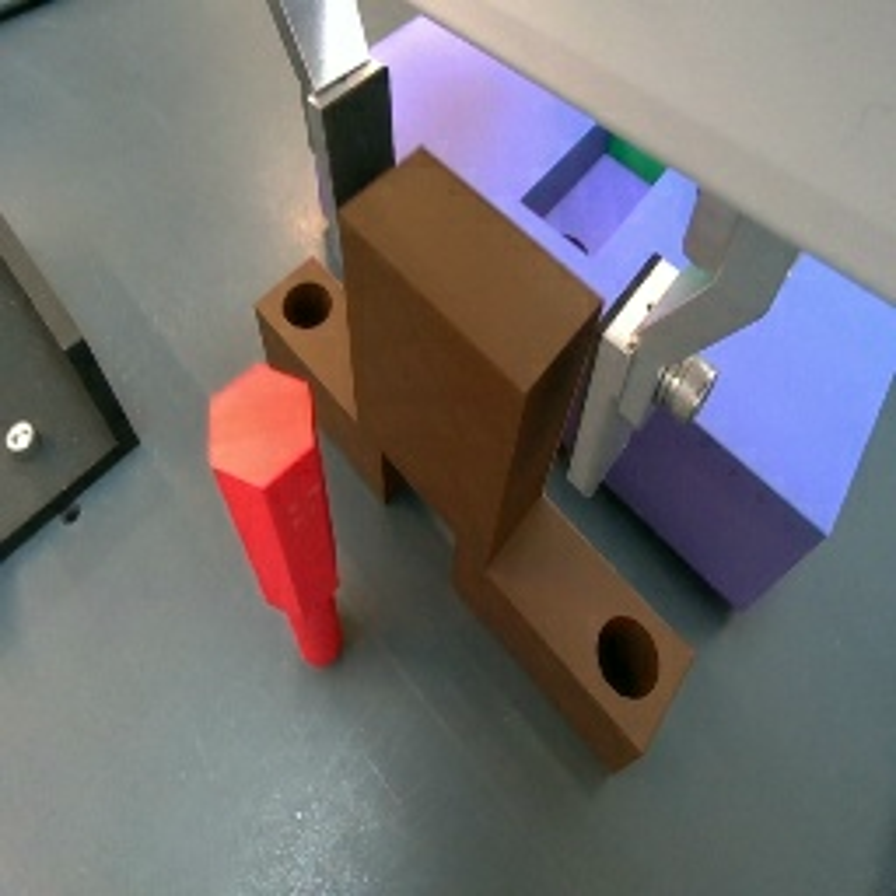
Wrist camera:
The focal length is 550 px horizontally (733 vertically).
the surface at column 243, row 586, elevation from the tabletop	0 millimetres
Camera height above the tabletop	191 millimetres
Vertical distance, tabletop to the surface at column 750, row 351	54 millimetres
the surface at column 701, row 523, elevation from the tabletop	26 millimetres
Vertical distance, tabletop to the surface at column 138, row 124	0 millimetres
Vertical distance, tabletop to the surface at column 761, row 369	55 millimetres
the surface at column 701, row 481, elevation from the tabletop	39 millimetres
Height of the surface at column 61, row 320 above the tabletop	49 millimetres
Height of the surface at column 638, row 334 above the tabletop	112 millimetres
